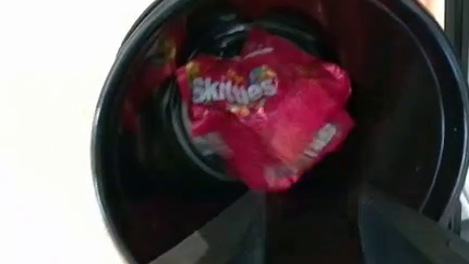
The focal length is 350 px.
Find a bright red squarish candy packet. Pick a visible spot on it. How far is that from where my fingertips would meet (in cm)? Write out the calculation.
Where the fingertips would meet: pixel (314, 203), depth ≈ 11.0 cm
Bright red squarish candy packet: pixel (264, 96), depth ≈ 20.2 cm
Forward = object depth - fingertip depth = 20.2 - 11.0 = 9.2 cm
Right of the fingertips ≈ -2.0 cm
Down from the fingertips ≈ -4.5 cm
Straight-line distance = √(forward² + right² + down²) = √(9.2² + (-2.0)² + (-4.5)²) = 10.4 cm
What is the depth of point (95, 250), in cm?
24.5
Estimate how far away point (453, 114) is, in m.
0.15
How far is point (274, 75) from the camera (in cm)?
20.2
